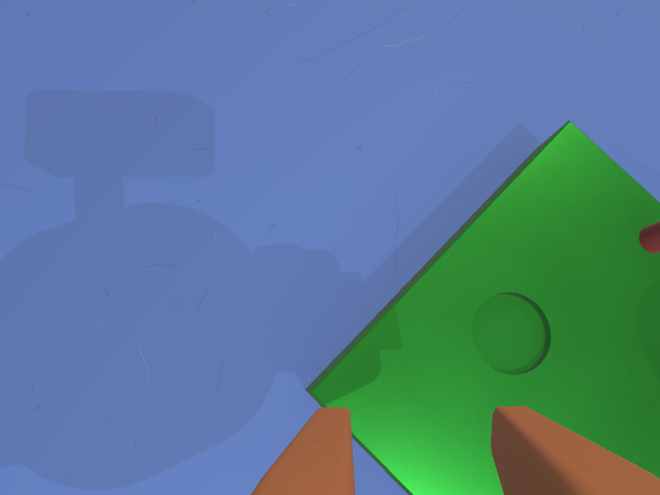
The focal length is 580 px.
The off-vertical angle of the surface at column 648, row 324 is 90 deg.
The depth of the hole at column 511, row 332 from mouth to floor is 4 millimeters.
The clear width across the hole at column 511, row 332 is 25 millimeters.
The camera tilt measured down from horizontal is 76 deg.
